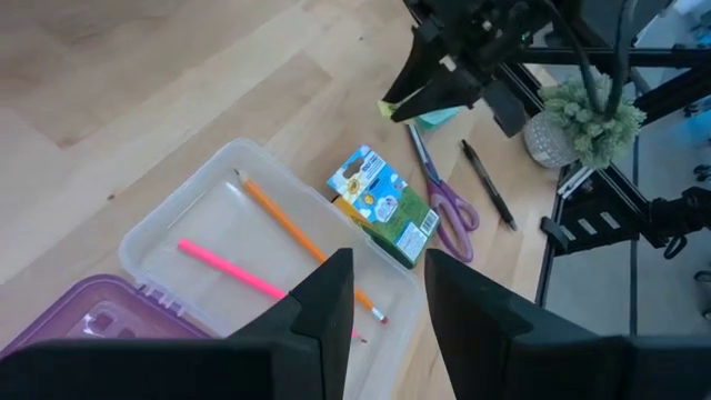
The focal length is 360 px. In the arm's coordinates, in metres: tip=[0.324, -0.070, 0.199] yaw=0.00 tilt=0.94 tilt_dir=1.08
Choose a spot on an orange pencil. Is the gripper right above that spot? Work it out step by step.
Orange pencil: at (300, 240)
Where the gripper would land: (226, 329)
Offset right in the picture ≈ 0.051 m
Offset up in the picture ≈ 0.076 m
Picture right, in the arm's axes = (cos(yaw), sin(yaw)) = (cos(0.00), sin(0.00)) = (1.000, 0.000)
Picture up, in the arm's axes = (-sin(yaw), cos(yaw)) = (0.000, 1.000)
Move = offset right · picture right + offset up · picture up = 0.051 · (1.000, 0.000) + 0.076 · (0.000, 1.000) = (0.051, 0.076) m
Target = tip + move = (0.324, -0.070) + (0.051, 0.076) = (0.375, 0.006) m
Distance to move = √(0.051² + 0.076²) = 0.092 m
Lined up (within 0.02 m)? 0.092 ≥ 0.02, so no
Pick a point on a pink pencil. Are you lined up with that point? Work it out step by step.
Pink pencil: at (240, 272)
Where the gripper would land: (226, 329)
Offset right in the picture ≈ 0.003 m
Offset up in the picture ≈ 0.041 m
Picture right, in the arm's axes = (cos(yaw), sin(yaw)) = (cos(0.00), sin(0.00)) = (1.000, 0.000)
Picture up, in the arm's axes = (-sin(yaw), cos(yaw)) = (0.000, 1.000)
Move = offset right · picture right + offset up · picture up = 0.003 · (1.000, 0.000) + 0.041 · (0.000, 1.000) = (0.003, 0.041) m
Target = tip + move = (0.324, -0.070) + (0.003, 0.041) = (0.327, -0.029) m
Distance to move = √(0.003² + 0.041²) = 0.041 m
Lined up (within 0.02 m)? 0.041 ≥ 0.02, so no
